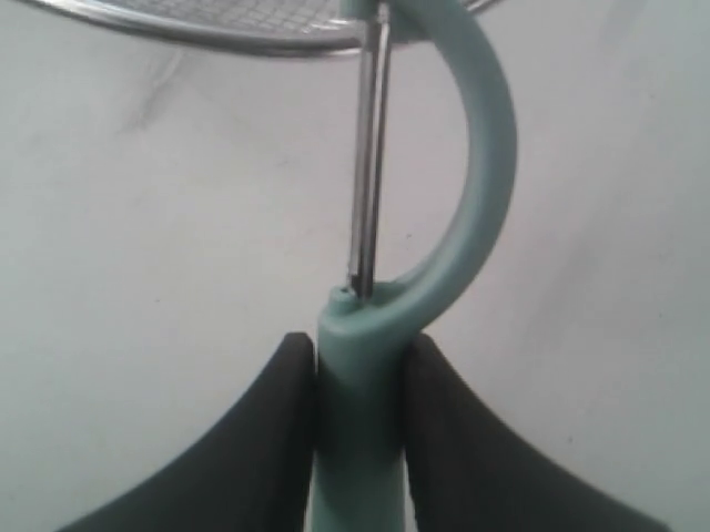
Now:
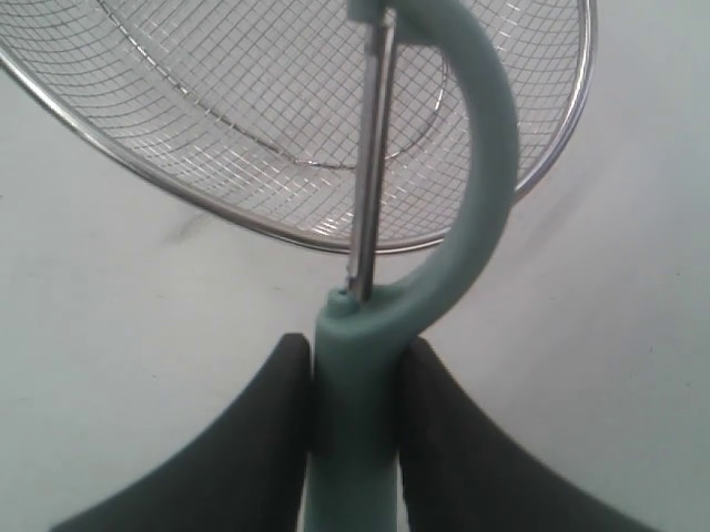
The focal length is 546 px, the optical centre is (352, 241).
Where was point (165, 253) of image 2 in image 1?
[130, 143]
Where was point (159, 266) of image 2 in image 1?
[126, 162]
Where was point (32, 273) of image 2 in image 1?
out of view
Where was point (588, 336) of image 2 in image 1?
[695, 152]
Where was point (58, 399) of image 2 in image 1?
[42, 342]
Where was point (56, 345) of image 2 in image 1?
[24, 279]
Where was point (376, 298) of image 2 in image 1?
moved
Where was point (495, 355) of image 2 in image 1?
[574, 198]
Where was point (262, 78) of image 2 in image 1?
out of view
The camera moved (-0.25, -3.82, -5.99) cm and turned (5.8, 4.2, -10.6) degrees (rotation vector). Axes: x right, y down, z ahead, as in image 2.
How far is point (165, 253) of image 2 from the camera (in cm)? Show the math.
Same point in image 1: (130, 143)
Lens distortion: small
With the camera's turn undone = (130, 143) rotated by (-5.8, -4.2, 10.6) degrees = (104, 153)
Shift in y = 153 − 253 = -100 px
Pixels from centre = 153 − 241 = -88 px
Depth = (focal length × move down − pixels from centre × move ahead) / shift = (546 × (-3.82) − (-88) × (-5.99)) / (-100) = (-2085.72 − 527.12) / (-100) = -2612.84 / (-100) = 26.1 cm
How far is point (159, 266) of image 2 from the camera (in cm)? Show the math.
Same point in image 1: (126, 162)
Lens distortion: small
With the camera's turn undone = (126, 162) rotated by (-5.8, -4.2, 10.6) degrees = (95, 171)
Shift in y = 171 − 266 = -95 px
Pixels from centre = 171 − 241 = -70 px
Depth = (focal length × move down − pixels from centre × move ahead) / shift = (546 × (-3.82) − (-70) × (-5.99)) / (-95) = (-2085.72 − 419.3) / (-95) = -2505.02 / (-95) = 26.4 cm
